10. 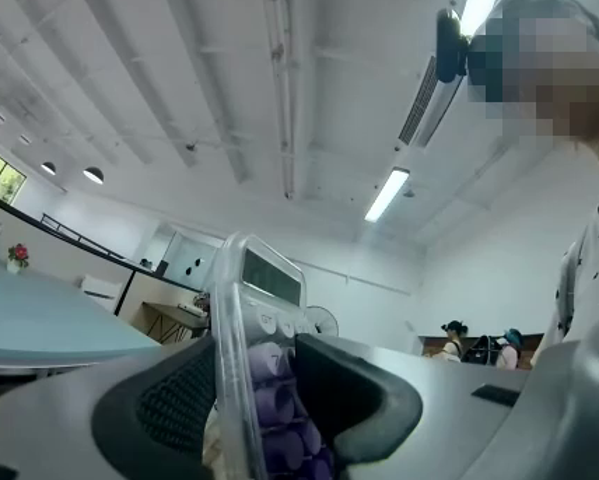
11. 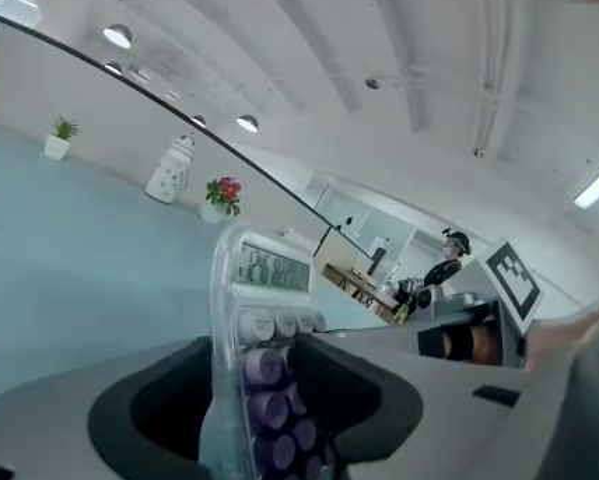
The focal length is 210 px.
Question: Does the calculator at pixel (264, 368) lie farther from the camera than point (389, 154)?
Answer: no

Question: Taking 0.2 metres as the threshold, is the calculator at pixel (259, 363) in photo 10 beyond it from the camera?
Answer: no

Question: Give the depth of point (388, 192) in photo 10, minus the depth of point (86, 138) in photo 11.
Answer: 2.21 metres

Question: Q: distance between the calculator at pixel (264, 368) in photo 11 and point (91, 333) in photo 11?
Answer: roughly 0.12 metres

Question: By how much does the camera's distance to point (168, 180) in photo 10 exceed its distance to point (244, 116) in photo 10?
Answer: roughly 1.41 metres

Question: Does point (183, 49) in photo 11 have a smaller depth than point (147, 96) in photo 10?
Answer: no

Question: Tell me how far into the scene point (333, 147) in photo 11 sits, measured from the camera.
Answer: roughly 4.21 metres

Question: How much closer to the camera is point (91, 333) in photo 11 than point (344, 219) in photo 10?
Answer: 4.05 metres

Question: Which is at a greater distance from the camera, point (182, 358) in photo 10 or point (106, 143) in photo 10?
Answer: point (106, 143) in photo 10

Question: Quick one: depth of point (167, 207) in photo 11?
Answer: roughly 0.44 metres

